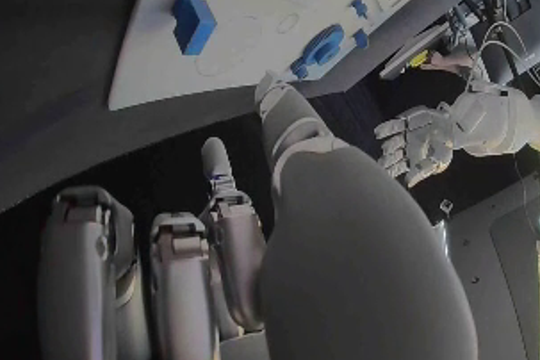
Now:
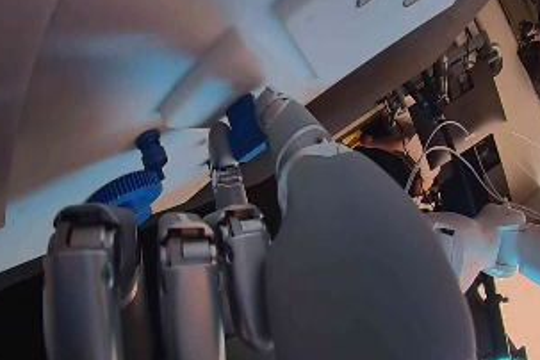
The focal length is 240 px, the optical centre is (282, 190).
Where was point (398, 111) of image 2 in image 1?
[460, 31]
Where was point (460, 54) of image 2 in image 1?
out of view
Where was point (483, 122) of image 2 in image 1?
out of view
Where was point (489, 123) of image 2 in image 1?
out of view
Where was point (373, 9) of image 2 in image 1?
out of view
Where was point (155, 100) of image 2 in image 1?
out of view
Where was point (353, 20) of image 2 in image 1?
out of view
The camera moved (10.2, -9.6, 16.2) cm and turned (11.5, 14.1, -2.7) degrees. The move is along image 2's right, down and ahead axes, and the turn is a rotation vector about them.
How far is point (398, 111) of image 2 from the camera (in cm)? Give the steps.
Match in image 1: (460, 31)
Lens distortion: too large to triangulate
Estimated depth ≈ 131.8 cm
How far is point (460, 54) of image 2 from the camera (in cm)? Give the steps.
Match in image 1: out of view, so can't triangulate
Estimated depth ≈ 105.1 cm
